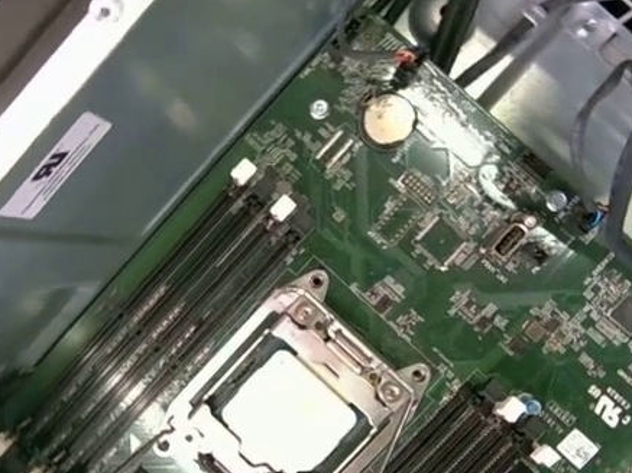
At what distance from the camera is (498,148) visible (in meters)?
0.24

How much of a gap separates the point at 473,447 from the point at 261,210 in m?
0.13

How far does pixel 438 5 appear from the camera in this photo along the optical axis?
0.26 meters

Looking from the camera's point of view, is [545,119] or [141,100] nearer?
[141,100]

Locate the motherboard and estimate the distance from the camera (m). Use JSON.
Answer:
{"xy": [489, 278], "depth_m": 0.237}

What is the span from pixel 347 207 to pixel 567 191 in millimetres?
87

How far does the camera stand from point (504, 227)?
0.764 ft

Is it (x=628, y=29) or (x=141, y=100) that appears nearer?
(x=141, y=100)

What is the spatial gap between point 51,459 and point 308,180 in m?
0.16

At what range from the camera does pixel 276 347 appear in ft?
0.74

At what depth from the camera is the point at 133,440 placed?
0.23 meters

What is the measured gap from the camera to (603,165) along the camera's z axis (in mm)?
253

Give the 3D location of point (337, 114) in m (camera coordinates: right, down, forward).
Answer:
(0.008, -0.049, 0.238)

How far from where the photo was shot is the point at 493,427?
8.96 inches

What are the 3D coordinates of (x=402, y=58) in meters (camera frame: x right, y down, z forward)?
(0.031, -0.066, 0.221)

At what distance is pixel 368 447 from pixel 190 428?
7.2cm

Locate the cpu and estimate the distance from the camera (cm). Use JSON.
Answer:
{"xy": [287, 411], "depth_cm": 22.5}

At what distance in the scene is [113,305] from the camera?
9.10 inches

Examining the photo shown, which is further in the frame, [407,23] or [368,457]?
[407,23]
